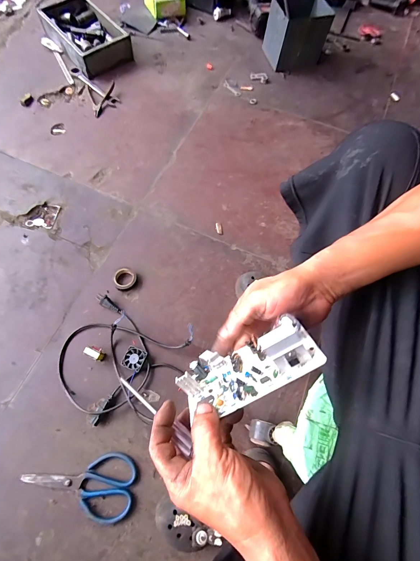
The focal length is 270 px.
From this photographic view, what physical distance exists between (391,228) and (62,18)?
145.1cm

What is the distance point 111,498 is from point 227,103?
1.214m

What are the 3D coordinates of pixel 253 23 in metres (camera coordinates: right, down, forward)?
(0.167, -1.005, 1.147)

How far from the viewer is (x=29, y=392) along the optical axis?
56.9 centimetres

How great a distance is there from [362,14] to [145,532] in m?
1.950

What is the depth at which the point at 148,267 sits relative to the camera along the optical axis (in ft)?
2.394

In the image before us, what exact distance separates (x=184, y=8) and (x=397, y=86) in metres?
0.896

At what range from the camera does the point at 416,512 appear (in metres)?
0.236

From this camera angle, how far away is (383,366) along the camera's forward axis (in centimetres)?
29.0

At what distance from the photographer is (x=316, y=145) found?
95.4 cm

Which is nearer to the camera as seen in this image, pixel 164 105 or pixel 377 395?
pixel 377 395

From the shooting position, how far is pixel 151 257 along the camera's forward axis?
742 mm

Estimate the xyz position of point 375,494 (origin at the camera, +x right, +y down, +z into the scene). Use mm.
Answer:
(153, 200, 245)

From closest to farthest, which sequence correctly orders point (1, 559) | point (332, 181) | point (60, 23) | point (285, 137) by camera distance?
point (332, 181) → point (1, 559) → point (285, 137) → point (60, 23)

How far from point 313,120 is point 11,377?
3.924ft

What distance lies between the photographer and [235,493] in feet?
0.615

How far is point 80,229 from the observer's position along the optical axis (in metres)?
0.758

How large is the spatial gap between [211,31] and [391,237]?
4.324 feet

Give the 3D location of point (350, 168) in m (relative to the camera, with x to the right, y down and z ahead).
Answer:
(0.169, -0.133, 0.345)

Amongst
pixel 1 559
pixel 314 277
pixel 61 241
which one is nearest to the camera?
pixel 314 277

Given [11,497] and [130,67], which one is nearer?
[11,497]

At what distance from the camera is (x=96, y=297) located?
66.0 centimetres
